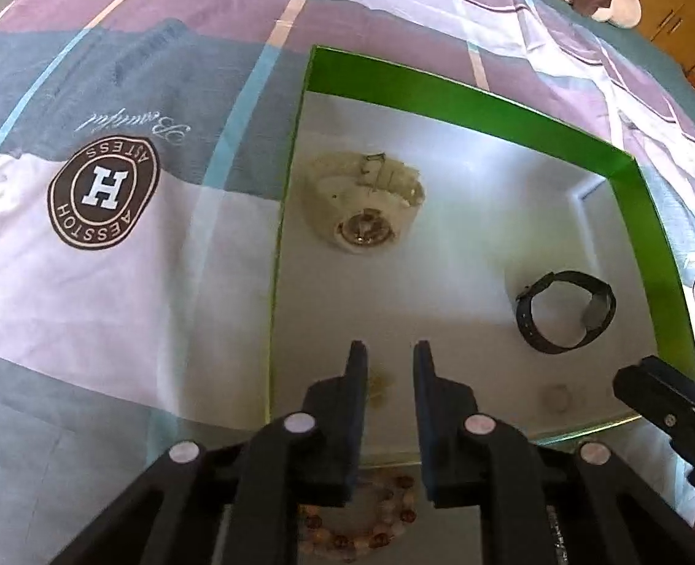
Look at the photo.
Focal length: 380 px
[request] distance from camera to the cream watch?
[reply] 7.4 inches.
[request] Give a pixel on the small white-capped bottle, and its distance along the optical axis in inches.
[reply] Not in view.
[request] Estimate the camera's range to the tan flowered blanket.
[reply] No tan flowered blanket visible.
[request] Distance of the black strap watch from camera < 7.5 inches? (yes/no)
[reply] No.
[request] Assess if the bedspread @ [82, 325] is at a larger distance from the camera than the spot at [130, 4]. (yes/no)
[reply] No.
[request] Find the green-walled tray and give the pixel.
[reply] [469, 102]
